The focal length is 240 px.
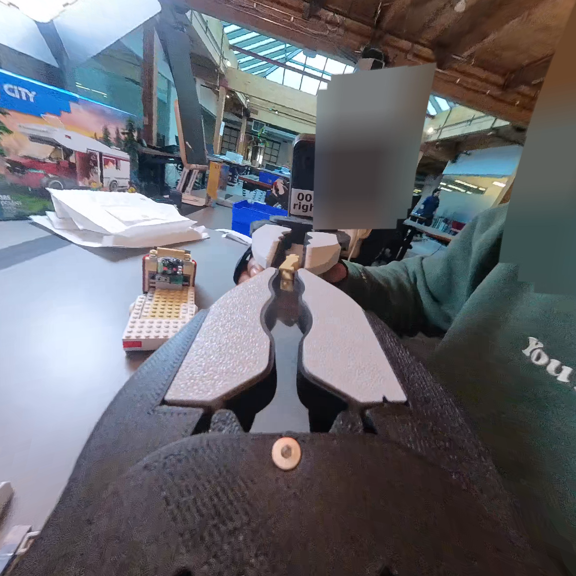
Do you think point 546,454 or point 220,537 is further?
point 546,454

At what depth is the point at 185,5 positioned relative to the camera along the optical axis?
3870 mm

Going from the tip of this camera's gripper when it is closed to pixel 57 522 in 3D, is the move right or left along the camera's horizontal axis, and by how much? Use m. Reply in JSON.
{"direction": "left", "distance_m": 0.041}

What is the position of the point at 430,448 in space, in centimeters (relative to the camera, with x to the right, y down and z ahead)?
(3.2, 3.6, 5.4)

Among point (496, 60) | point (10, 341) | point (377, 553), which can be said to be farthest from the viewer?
point (496, 60)

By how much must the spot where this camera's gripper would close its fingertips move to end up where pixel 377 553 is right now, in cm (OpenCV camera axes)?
(1.4, 5.1, -10.6)

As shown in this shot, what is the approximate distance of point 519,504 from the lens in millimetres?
166

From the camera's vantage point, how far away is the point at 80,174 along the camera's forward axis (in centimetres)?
49.3

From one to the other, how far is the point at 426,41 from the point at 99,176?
5576 mm

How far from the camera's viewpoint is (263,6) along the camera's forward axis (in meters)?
3.844

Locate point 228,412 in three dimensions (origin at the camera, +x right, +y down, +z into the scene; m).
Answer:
(-0.015, 0.031, 0.060)

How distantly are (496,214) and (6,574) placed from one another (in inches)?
18.95

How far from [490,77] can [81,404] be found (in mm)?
6274

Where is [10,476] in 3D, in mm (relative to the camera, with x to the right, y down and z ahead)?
(-166, 112, 144)

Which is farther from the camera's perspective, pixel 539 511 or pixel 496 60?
pixel 496 60

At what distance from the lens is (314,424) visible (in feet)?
0.734

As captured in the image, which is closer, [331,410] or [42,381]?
[331,410]

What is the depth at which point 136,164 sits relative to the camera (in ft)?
1.924

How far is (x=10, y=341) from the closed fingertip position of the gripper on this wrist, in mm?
273

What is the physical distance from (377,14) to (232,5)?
227.5 centimetres

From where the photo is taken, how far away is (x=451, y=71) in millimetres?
3991

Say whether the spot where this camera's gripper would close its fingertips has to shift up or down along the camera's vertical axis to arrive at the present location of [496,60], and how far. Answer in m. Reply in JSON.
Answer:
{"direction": "up", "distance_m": 3.516}

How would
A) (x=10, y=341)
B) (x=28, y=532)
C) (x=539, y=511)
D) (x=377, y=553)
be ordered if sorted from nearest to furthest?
(x=377, y=553)
(x=28, y=532)
(x=539, y=511)
(x=10, y=341)

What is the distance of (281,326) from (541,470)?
270 millimetres

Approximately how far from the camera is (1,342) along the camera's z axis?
21.9 cm

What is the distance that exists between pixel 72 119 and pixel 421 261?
67.3 cm

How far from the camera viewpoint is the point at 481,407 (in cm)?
21.1
